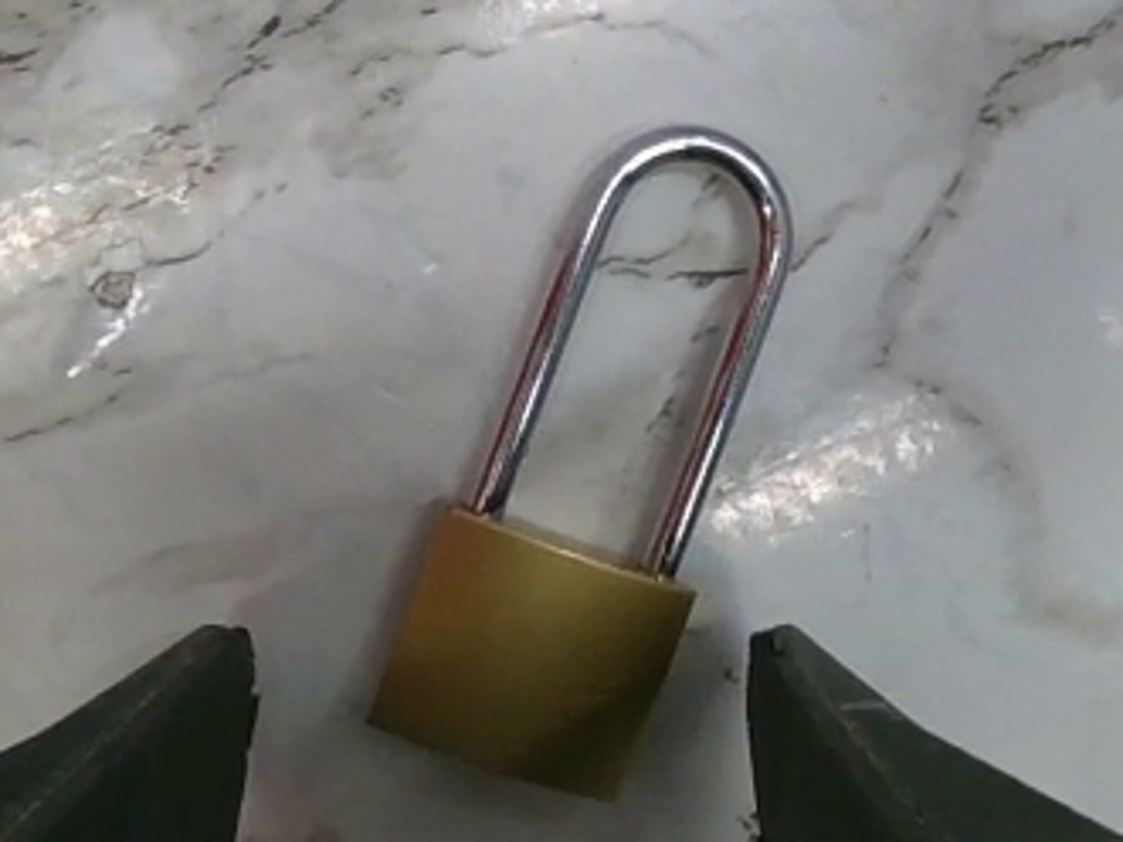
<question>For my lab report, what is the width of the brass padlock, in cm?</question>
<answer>2.5 centimetres</answer>
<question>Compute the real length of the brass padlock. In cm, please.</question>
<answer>7.5 centimetres</answer>
